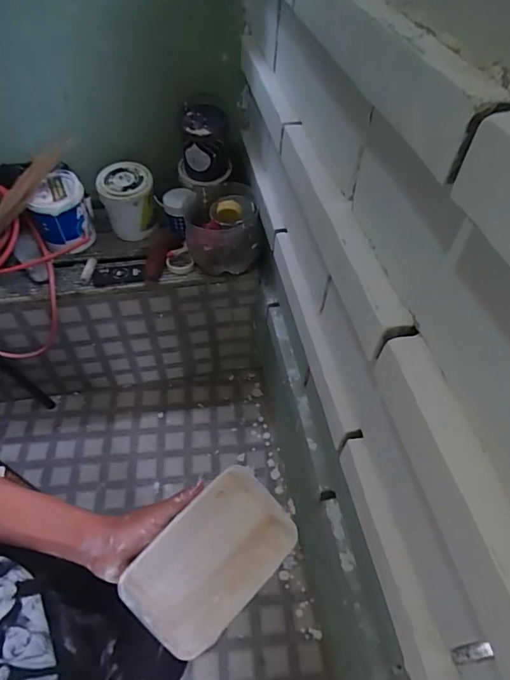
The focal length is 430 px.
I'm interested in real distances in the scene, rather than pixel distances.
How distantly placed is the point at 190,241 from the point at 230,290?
22.4cm

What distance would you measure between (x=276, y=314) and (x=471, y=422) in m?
0.893

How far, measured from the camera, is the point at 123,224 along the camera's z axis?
141.1cm

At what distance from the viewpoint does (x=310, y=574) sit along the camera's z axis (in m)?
1.358

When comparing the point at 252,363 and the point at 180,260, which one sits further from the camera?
the point at 252,363

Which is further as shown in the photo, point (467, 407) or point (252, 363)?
point (252, 363)

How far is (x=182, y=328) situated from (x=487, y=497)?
4.003 ft

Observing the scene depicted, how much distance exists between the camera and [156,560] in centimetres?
46.1

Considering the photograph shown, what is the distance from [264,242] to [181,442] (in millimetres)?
794

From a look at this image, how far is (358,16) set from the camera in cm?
58.1

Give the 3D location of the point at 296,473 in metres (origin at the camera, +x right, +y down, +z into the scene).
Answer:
(0.152, 0.486, 1.571)

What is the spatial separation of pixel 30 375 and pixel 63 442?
0.883 ft

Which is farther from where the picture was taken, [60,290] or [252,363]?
[252,363]

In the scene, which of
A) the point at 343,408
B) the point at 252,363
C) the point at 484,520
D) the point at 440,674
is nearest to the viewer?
the point at 484,520

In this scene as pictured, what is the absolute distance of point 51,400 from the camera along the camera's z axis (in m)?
1.652

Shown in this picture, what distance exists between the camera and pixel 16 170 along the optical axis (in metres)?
1.282

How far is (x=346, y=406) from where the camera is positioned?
2.737 feet

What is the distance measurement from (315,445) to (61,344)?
3.078ft

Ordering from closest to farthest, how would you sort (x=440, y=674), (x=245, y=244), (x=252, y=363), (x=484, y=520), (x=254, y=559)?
1. (x=484, y=520)
2. (x=254, y=559)
3. (x=440, y=674)
4. (x=245, y=244)
5. (x=252, y=363)

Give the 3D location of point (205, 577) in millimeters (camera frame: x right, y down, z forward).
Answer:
(-54, 259, 469)

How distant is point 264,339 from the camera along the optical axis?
5.459 ft

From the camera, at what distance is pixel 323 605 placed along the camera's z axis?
129.3 cm

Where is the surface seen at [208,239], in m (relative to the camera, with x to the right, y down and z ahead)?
(-0.138, -0.302, 1.291)
